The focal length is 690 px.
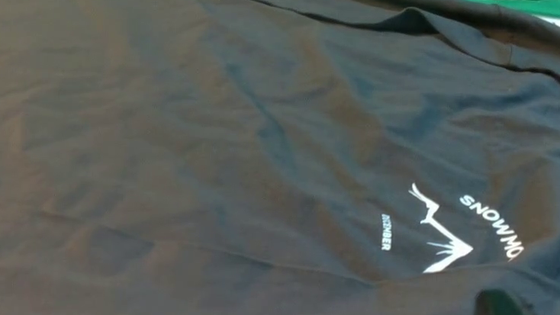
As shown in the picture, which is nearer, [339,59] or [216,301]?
[216,301]

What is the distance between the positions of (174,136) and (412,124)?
0.483ft

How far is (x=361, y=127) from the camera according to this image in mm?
423

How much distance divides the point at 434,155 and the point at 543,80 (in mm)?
138

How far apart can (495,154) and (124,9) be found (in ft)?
0.964

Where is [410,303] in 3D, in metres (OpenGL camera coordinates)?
(0.058, -0.065, -0.305)

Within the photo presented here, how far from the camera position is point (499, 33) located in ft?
1.753

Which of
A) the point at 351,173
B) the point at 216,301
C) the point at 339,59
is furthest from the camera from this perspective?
the point at 339,59

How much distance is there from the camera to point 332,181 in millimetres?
381

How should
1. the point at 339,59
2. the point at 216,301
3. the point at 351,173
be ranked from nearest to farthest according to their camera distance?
the point at 216,301, the point at 351,173, the point at 339,59

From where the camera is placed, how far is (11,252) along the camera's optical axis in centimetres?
31.7

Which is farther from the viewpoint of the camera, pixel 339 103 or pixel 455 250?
pixel 339 103

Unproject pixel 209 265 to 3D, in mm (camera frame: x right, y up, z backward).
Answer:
(-32, -49, -320)

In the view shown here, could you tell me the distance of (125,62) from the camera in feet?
1.533

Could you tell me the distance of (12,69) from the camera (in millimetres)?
443

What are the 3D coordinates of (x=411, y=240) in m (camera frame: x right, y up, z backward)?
(0.067, -0.042, -0.346)

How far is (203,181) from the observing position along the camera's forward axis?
368mm

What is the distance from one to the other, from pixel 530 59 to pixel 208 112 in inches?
9.93

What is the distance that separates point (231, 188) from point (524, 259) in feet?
0.504

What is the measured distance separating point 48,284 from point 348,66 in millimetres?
265

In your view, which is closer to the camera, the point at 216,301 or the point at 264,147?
the point at 216,301

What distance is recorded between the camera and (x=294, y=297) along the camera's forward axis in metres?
0.308

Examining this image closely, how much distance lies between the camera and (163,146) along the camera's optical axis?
0.389 metres
